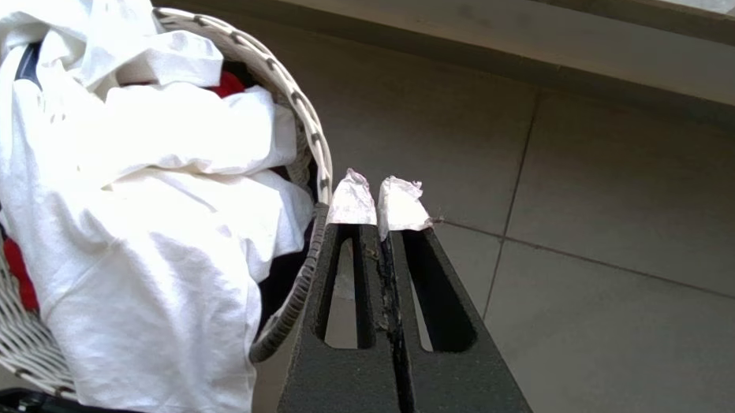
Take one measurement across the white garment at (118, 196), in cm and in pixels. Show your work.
Physical size ≈ 24.9 cm
Opposite edges: (7, 230), (295, 143)
Size in the image = sqrt((295 - 7)^2 + (230 - 143)^2) = 301 px
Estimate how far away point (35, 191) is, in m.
0.378
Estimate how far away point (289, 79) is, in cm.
45.7
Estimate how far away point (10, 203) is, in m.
0.395
